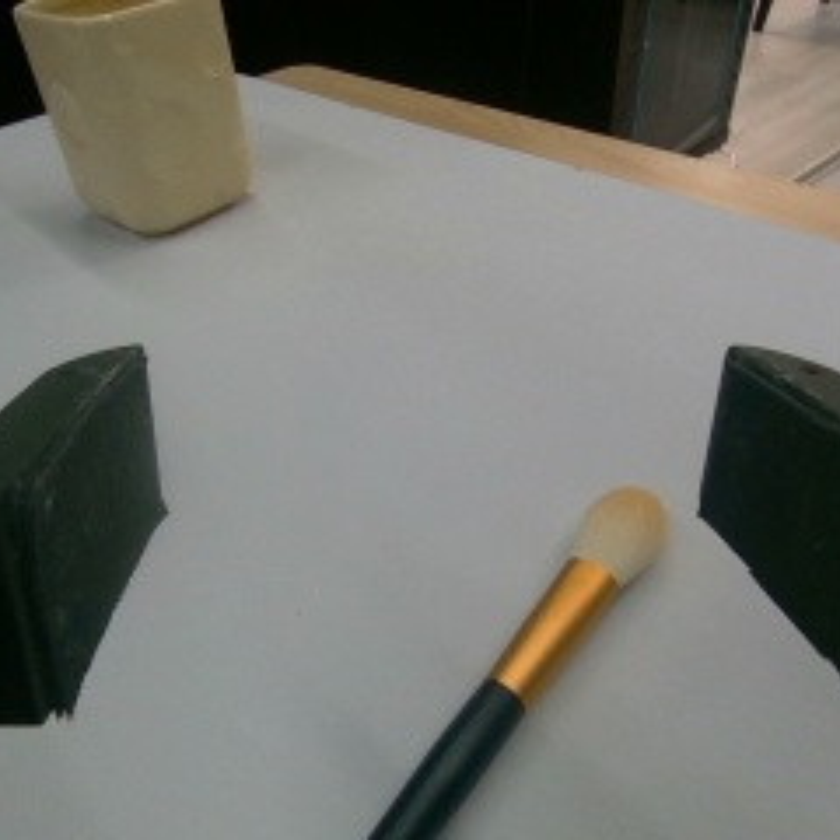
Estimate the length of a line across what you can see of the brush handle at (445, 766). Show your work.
True size ≈ 1.2 cm
Edge pixels: (427, 754), (473, 786)
Apparent size = √((473 − 427)² + (786 − 754)²) = 56 px
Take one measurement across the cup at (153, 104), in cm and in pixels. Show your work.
True size ≈ 9.5 cm
Edge pixels: (54, 125), (236, 88)
Apparent size = √((236 − 54)² + (125 − 88)²) = 186 px
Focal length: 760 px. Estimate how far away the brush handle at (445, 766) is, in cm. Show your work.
Distance = focal length × true size / apparent size = 760 × 1.2 / 56 = 16.3 cm
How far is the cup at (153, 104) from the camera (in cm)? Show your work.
Distance = focal length × true size / apparent size = 760 × 9.5 / 186 = 38.8 cm
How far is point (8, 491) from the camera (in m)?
0.07
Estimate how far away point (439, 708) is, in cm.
18.7
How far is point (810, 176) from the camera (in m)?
2.01
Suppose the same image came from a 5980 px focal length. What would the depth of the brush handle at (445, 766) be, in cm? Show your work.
Distance = focal length × true size / apparent size = 5980 × 1.2 / 56 = 128.1 cm
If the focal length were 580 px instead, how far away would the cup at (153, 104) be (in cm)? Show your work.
Distance = focal length × true size / apparent size = 580 × 9.5 / 186 = 29.6 cm
